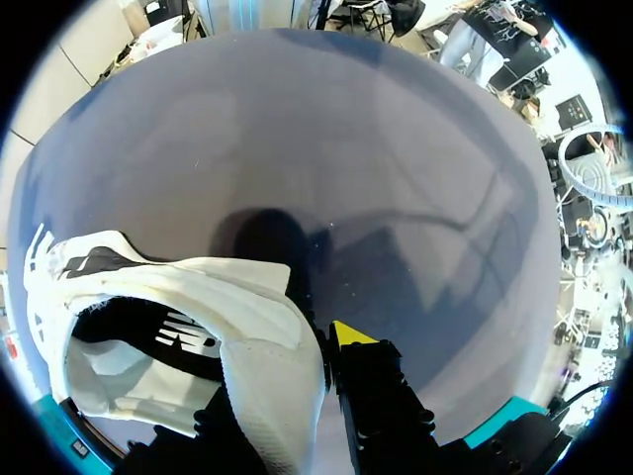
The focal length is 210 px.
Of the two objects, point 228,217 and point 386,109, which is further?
point 386,109

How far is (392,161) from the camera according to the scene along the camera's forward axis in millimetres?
166

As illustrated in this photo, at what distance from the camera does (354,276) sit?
0.502 ft

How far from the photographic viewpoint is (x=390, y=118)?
17.1 centimetres

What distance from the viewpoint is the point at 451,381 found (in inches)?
6.34

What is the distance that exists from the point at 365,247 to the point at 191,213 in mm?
136

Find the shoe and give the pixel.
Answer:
(199, 298)

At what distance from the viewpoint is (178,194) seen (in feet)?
0.45

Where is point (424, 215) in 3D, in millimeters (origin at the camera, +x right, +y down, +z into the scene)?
(97, -24, 167)

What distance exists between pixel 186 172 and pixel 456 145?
0.28 m

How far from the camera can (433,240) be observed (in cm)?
16.6

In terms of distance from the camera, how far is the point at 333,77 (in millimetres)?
167

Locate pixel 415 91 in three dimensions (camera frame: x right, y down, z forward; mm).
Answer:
(122, -183, 183)

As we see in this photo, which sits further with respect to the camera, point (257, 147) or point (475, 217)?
point (475, 217)

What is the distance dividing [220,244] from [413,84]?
28.0cm

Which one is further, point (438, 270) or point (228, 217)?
point (438, 270)

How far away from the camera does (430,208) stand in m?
0.17

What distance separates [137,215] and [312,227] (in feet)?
0.50
